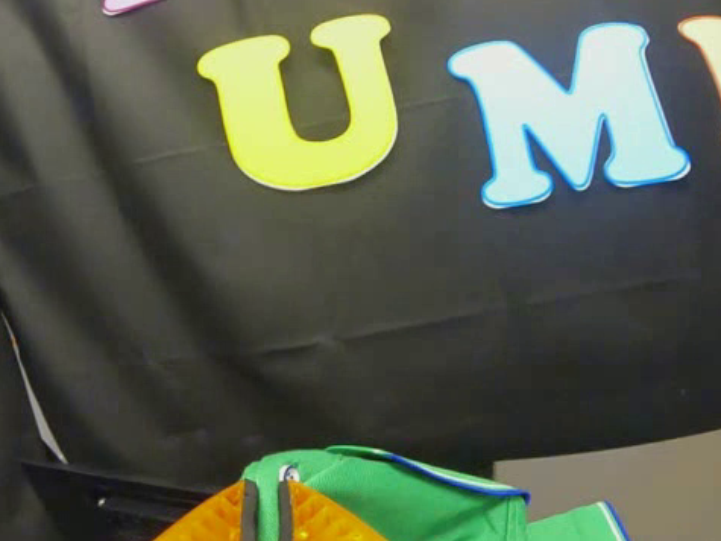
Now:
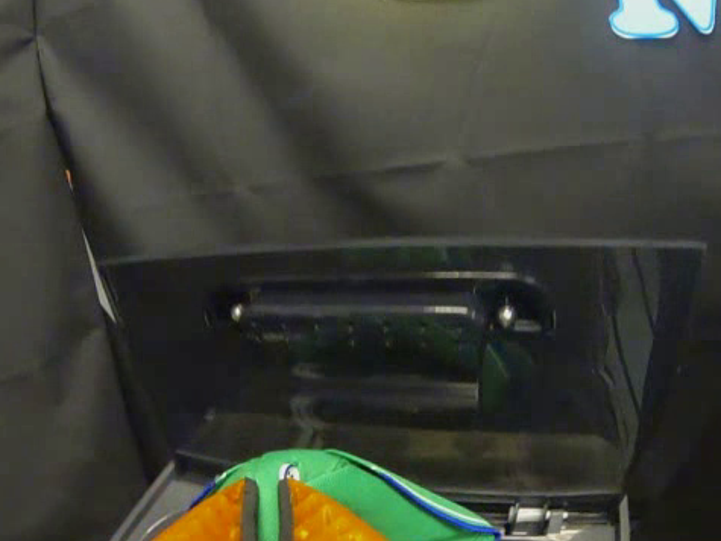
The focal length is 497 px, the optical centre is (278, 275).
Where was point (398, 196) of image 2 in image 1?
[281, 373]
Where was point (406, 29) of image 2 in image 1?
[289, 220]
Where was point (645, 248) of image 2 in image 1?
hidden
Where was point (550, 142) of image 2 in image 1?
[418, 317]
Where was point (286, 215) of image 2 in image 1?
[189, 380]
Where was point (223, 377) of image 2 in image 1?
[97, 539]
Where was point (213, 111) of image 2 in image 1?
[126, 293]
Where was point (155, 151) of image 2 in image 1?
[80, 324]
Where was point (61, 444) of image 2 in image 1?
out of view
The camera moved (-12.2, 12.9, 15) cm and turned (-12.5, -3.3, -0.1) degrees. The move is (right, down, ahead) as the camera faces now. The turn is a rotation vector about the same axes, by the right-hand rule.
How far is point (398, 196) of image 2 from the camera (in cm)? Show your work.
Same point in image 1: (281, 373)
Lens distortion: too large to triangulate
Depth by eye ≈ 71.9 cm
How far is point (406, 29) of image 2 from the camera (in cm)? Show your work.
Same point in image 1: (289, 220)
Lens distortion: too large to triangulate
Depth by eye ≈ 62.2 cm
